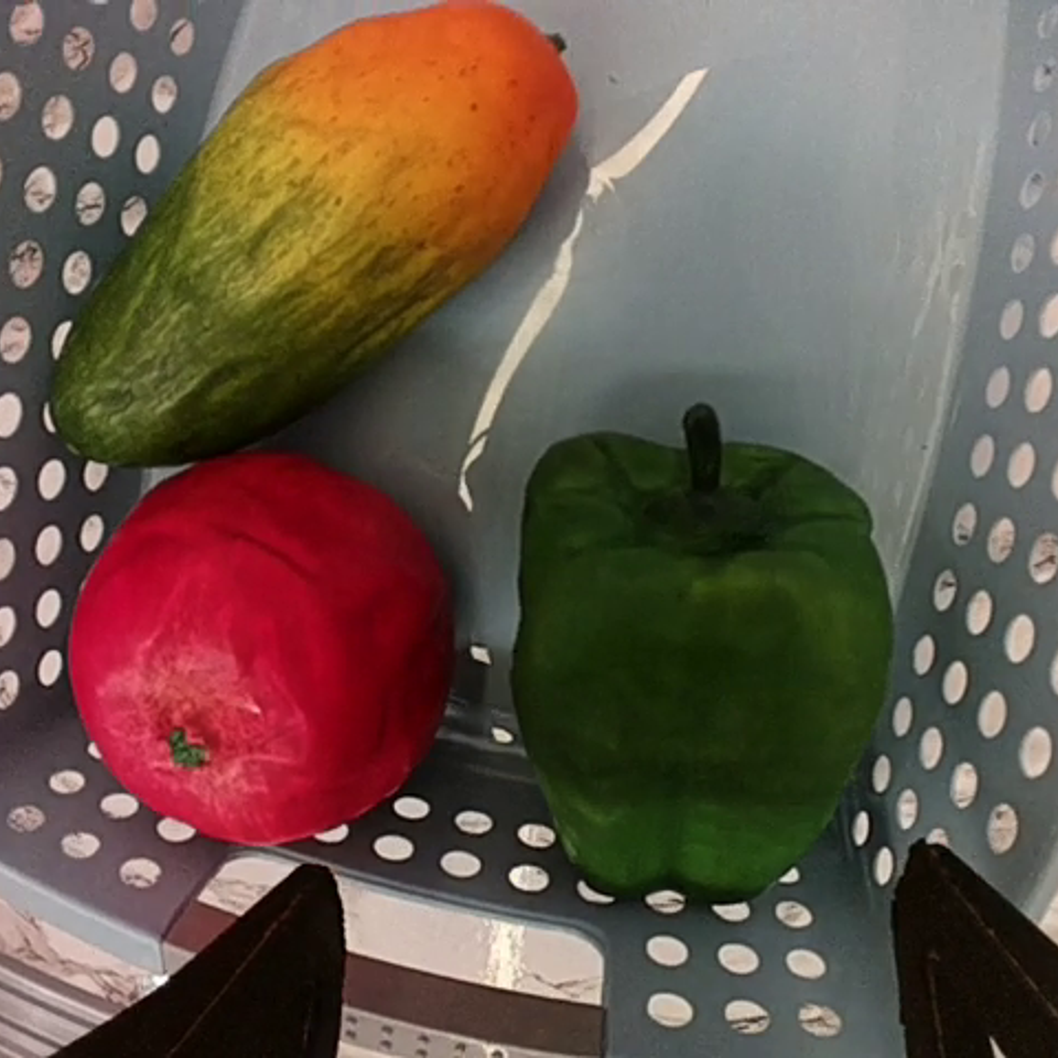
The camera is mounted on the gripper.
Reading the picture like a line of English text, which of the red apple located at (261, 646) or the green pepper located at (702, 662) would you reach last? the green pepper
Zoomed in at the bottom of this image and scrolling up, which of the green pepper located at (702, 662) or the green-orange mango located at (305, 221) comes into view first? the green pepper
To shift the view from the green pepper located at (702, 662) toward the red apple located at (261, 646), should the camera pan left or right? left
